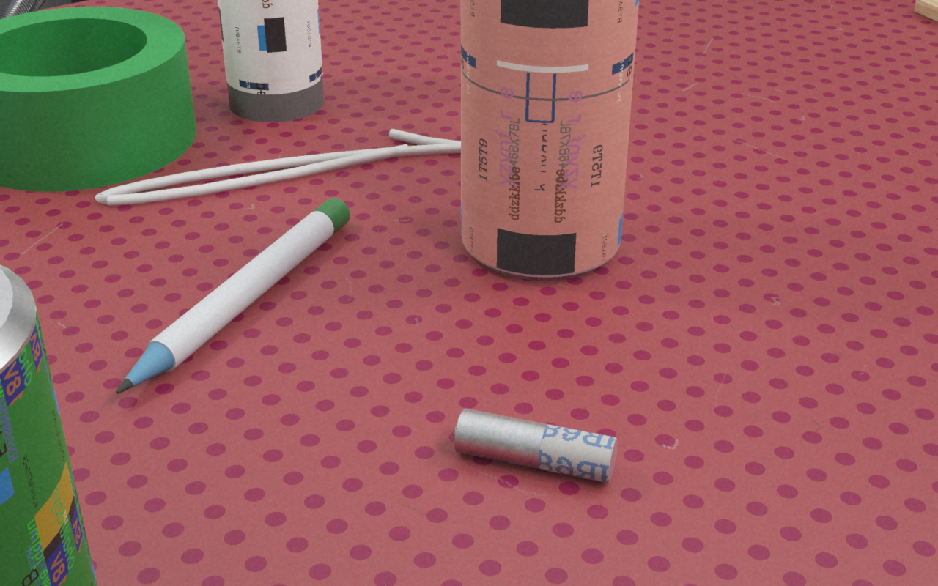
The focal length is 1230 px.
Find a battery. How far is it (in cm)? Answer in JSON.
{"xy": [536, 444], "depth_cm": 38.2}
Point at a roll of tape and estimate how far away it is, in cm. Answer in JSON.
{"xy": [91, 108], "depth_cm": 53.7}
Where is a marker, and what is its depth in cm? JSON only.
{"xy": [237, 293], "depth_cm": 45.9}
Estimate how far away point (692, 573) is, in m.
0.352
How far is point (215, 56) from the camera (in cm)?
69.5
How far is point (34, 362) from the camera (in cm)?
26.8
